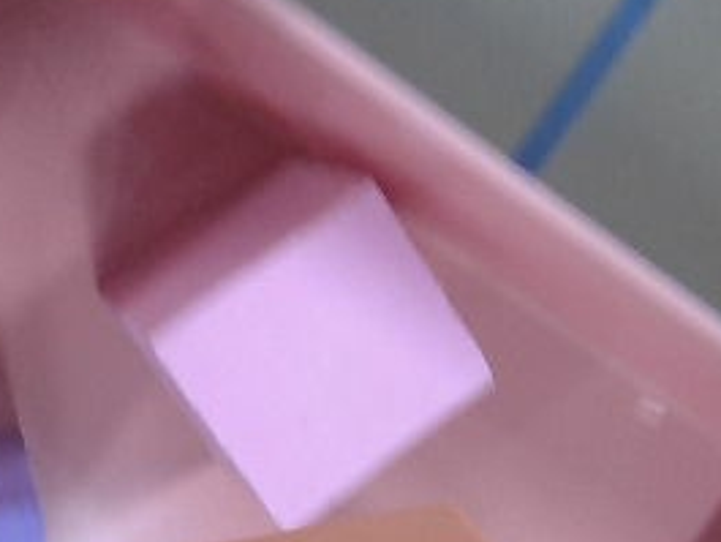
How far away from the viewer does the spot at (229, 298) sit (cm)? Roughly 26.9 cm.
Report the depth value at the spot at (85, 456). Use cm. About 32.8 cm.
Pick the farther one: the spot at (153, 439) or the spot at (202, 349). Probably the spot at (153, 439).
ok so the spot at (719, 208) and the spot at (205, 58), which one is further away from the camera in this shot The spot at (719, 208), I'd say.
